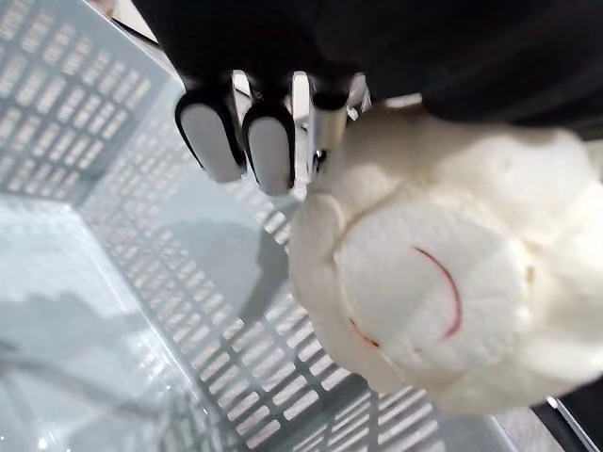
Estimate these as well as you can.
Q: camera to the surface at 251,349 distance pls
Reply in plain English.
A: Relative to the camera, the surface at 251,349 sits at a depth of 24.9 cm.
Q: What is the Euclidean distance between the surface at 269,149 and the napa cabbage at 434,301? Reply in plain English. Don't guess: give "NOT_FOUND" if it isn't shown.
A: distance from the surface at 269,149 to the napa cabbage at 434,301 is roughly 7.2 cm
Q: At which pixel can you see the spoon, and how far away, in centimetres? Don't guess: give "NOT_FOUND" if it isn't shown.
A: NOT_FOUND
Q: How far is the surface at 554,285 from where the picture was taken? Reply in plain English.
A: The surface at 554,285 is at a depth of 6.5 cm.
